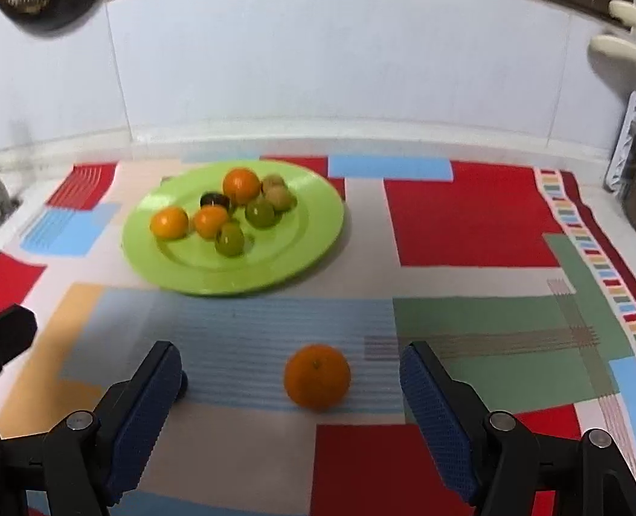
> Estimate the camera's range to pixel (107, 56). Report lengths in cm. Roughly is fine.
38
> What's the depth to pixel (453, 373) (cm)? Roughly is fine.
24
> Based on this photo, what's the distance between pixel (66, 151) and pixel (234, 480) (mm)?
521
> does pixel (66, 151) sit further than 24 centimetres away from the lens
Yep
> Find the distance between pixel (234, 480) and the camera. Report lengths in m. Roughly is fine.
0.19
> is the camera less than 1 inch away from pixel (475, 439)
Nope
